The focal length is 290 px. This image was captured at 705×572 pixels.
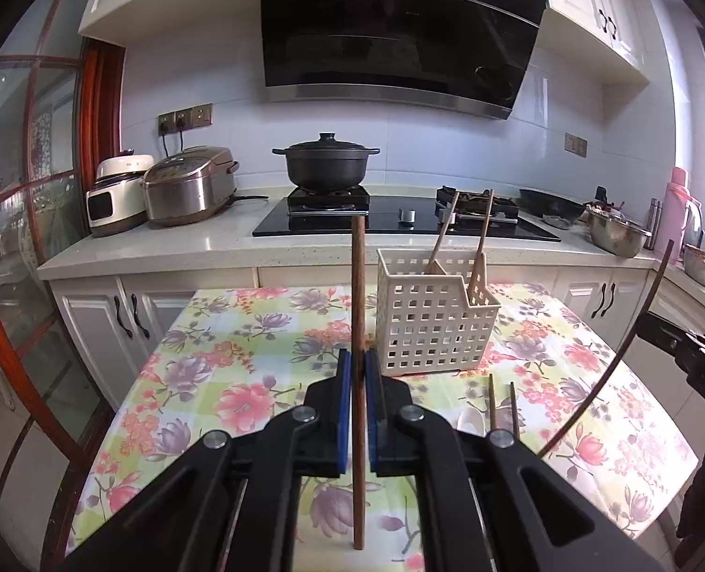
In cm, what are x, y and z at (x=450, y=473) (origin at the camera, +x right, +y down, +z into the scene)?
(2.1, 4.1, 5.1)

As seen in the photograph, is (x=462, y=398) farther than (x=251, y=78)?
No

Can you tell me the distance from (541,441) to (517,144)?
1213 mm

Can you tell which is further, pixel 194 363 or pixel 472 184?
pixel 472 184

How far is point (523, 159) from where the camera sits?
1.03m

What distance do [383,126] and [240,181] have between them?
587 millimetres

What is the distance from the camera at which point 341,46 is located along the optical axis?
2.192 ft

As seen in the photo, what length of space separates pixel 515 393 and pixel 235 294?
0.53m

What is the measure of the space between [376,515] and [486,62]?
46.34 inches

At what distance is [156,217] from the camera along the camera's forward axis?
2.214 ft

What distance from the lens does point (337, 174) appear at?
69.6 centimetres

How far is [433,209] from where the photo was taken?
83.6 centimetres

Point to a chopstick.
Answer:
(358,307)

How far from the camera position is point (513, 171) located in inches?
41.76

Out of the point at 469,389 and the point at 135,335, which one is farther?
the point at 135,335

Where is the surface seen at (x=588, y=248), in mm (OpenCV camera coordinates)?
(689, -112, 629)

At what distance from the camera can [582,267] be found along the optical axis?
0.63 m

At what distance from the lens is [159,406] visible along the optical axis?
289 millimetres
